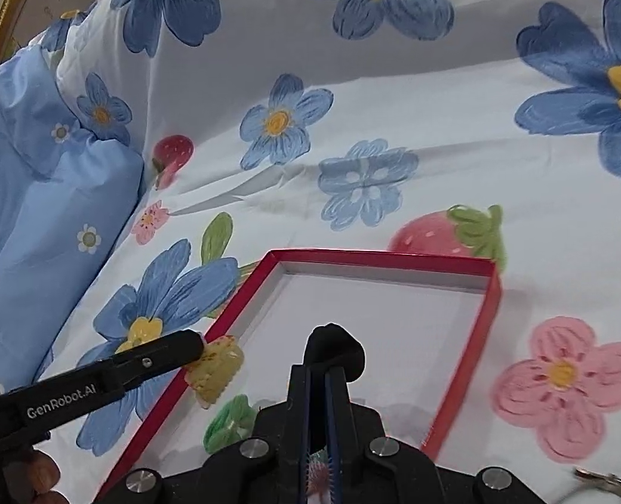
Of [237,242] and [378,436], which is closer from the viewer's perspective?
[378,436]

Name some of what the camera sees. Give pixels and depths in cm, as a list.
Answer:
- blue pillow (24, 206): 58.9 cm
- black scrunchie (335, 343): 15.5 cm
- red-rimmed shallow box (493, 290): 19.2 cm

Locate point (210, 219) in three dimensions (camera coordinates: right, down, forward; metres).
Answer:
(-0.130, -0.043, 0.468)

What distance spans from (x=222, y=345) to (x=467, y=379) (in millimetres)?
139

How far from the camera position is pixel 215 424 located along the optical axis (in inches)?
9.60

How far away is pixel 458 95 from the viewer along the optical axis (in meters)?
0.334

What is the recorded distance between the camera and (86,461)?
0.278 m

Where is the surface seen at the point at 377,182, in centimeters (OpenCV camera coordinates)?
(6.4, -6.8, 35.0)

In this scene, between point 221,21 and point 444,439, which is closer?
point 444,439

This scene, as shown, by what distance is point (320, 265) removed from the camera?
0.313 metres

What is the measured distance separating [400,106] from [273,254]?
0.208 m

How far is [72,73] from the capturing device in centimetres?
56.4

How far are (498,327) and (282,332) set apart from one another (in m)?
0.168

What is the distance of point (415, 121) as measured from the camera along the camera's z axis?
0.351 m

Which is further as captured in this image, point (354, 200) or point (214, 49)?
point (214, 49)

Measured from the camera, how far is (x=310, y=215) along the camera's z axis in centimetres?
38.7

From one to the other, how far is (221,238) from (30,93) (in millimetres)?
638

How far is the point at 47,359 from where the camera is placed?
0.475m
